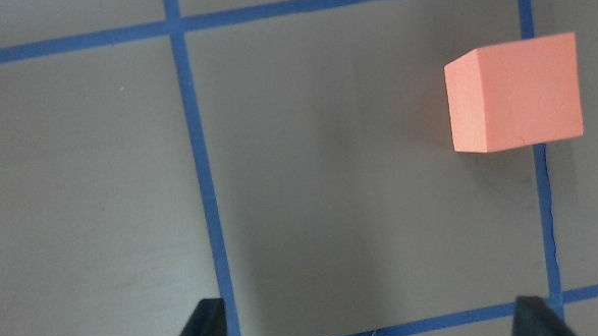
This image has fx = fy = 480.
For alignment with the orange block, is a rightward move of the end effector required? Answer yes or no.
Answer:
yes
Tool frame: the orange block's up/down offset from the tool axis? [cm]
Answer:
up 7.2
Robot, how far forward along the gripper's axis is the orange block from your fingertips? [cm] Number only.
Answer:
14.0
